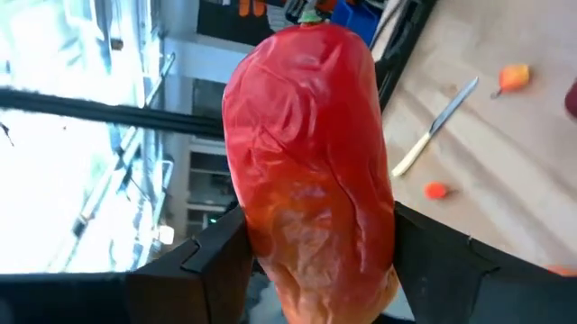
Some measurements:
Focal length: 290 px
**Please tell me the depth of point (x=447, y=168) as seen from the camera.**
0.45 m.

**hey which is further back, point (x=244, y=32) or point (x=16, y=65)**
Point (x=244, y=32).

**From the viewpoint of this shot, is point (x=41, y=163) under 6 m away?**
Yep.

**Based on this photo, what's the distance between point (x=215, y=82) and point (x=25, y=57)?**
2.61 m.

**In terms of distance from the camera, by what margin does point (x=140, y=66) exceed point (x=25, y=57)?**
1.73 m.

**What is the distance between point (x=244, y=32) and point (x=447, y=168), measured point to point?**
4.43 m.

